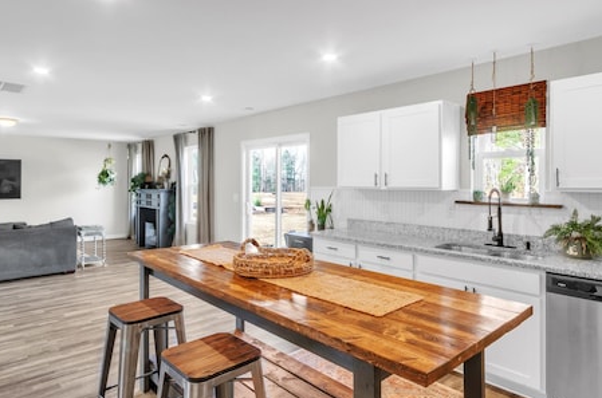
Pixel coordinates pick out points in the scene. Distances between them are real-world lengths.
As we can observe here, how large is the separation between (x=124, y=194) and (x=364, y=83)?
26.5 ft

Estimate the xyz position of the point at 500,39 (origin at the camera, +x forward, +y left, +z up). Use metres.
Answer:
(2.79, -1.43, 1.14)

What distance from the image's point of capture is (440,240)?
12.0 ft

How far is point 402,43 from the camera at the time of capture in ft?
9.54

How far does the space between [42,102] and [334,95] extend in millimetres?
3677

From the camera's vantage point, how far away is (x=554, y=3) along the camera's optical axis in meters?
2.23

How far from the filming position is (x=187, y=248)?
9.08 ft

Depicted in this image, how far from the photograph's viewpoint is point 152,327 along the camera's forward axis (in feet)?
7.31

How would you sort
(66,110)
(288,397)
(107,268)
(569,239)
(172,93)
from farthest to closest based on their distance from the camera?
1. (107,268)
2. (66,110)
3. (172,93)
4. (569,239)
5. (288,397)

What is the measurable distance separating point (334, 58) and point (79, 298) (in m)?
4.15

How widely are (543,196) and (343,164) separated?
1826 mm

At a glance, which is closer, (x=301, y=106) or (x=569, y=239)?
(x=569, y=239)

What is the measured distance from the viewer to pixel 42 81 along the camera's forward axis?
13.2ft

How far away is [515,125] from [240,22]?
7.52 feet

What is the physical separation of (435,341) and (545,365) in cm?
188

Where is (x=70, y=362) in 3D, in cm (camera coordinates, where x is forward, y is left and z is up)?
(331, 181, -128)

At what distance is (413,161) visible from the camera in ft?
11.7

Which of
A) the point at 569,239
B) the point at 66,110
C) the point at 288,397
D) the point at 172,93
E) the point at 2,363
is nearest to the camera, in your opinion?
the point at 288,397

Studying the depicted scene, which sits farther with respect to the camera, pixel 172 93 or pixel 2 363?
pixel 172 93

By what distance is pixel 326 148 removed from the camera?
4875 millimetres

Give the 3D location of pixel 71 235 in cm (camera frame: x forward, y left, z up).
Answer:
(622, 345, -53)

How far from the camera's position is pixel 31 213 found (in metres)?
9.00
